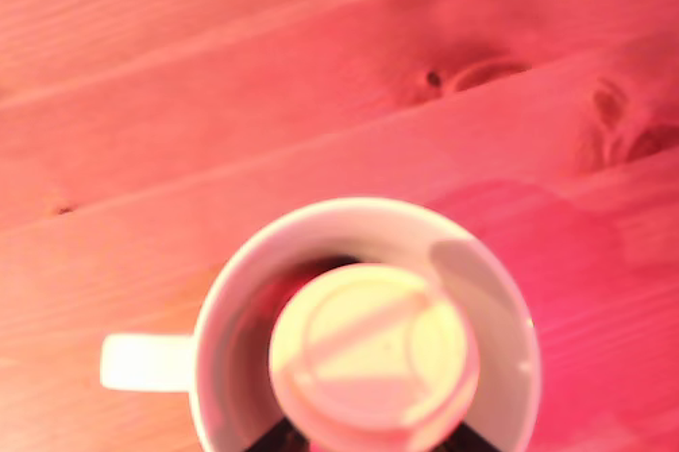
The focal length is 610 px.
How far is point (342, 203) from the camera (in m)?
0.146
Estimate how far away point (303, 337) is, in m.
0.101
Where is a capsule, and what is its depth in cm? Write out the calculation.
Pixel: (371, 363)
Opposite edges: (304, 432), (442, 294)
Span in pixels = √((442 - 304)² + (432 - 294)²) = 195 px
Actual span ≈ 3.3 cm
Depth = focal length × actual span / span in pixels = 610 × 3.3 / 195 = 10.3 cm
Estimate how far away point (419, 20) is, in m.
0.238
